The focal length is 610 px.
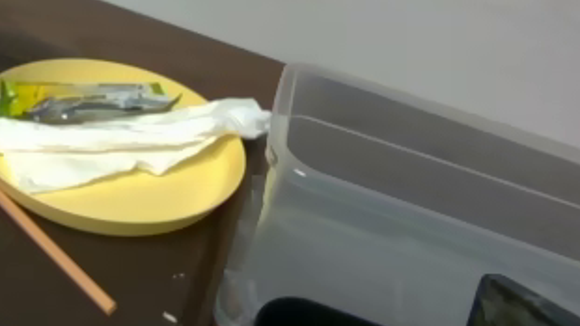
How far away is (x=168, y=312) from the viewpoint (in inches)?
12.27

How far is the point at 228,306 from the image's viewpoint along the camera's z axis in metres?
0.322

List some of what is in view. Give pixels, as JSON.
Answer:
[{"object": "clear tub", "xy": [467, 211]}]

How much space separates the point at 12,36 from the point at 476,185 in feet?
1.211

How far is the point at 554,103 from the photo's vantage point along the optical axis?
611 millimetres

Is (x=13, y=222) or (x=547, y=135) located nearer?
(x=13, y=222)

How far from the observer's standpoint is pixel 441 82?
0.614 m

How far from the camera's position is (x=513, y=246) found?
0.285m

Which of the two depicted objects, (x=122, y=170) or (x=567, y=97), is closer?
(x=122, y=170)

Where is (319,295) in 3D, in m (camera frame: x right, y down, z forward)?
(0.012, 0.064, 0.313)

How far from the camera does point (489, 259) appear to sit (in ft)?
0.956

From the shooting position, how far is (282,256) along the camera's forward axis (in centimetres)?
29.7

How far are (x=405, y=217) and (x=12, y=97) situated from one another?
259 mm

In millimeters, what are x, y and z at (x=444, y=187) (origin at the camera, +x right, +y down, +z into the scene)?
(97, 14, 427)

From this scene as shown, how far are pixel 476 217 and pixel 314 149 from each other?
0.117m

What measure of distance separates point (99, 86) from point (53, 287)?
0.180 meters

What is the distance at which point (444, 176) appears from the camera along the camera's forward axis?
42.3 cm
